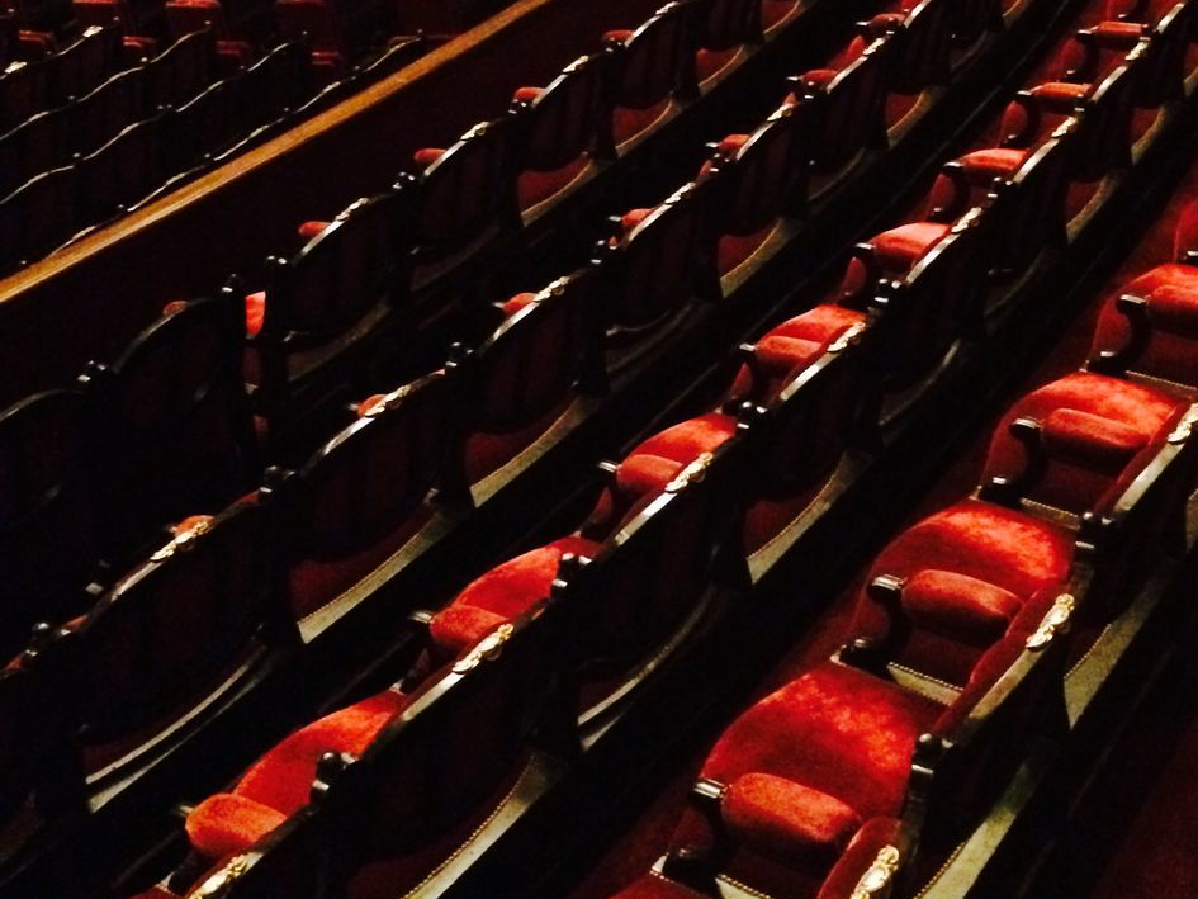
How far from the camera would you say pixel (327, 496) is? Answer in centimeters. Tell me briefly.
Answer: The camera's distance to pixel (327, 496) comes out to 546 centimeters.
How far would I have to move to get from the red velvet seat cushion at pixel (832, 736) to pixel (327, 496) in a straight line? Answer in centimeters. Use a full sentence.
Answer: The estimated distance from pixel (327, 496) to the red velvet seat cushion at pixel (832, 736) is 122 centimeters.
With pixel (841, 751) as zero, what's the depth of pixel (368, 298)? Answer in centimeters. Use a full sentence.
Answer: From the viewpoint, pixel (368, 298) is farther than pixel (841, 751) by approximately 178 centimeters.
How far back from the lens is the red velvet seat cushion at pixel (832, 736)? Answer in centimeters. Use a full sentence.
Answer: The scene depth at the red velvet seat cushion at pixel (832, 736) is 486 centimeters.
